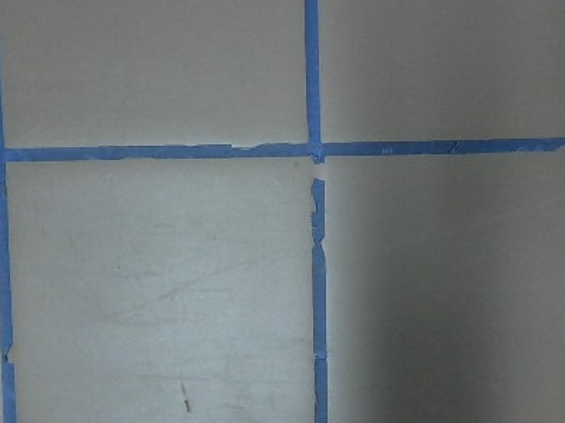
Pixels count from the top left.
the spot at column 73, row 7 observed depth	502 mm
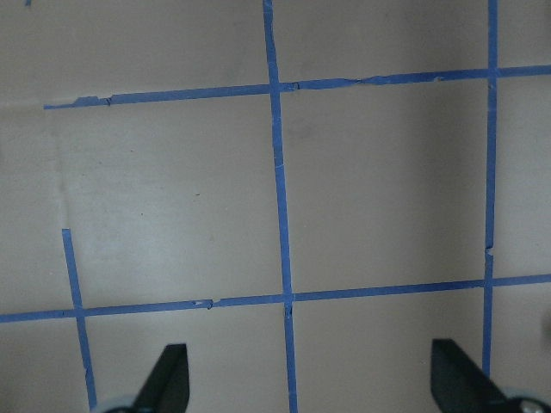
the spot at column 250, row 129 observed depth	442 mm
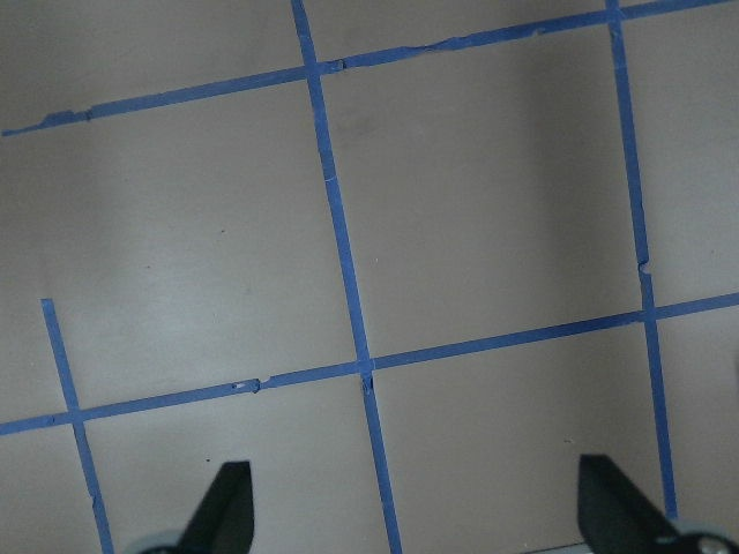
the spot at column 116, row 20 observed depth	415 mm
